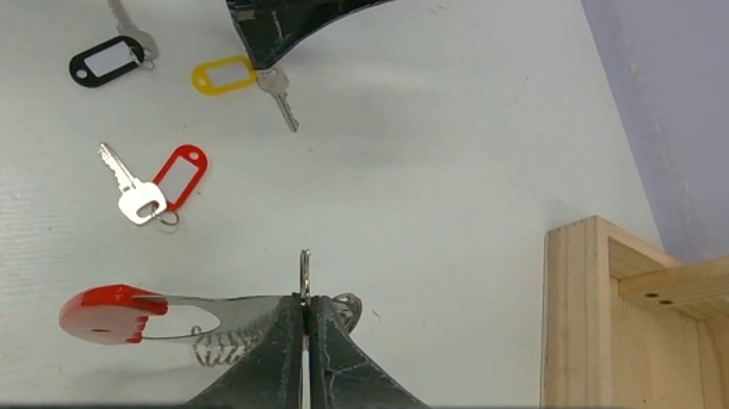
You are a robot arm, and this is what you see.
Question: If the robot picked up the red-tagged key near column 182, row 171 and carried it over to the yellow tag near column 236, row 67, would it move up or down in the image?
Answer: up

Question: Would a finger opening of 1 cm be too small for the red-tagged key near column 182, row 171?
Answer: yes

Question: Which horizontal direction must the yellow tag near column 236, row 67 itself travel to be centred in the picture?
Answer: right

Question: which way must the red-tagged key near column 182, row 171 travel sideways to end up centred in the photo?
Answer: right

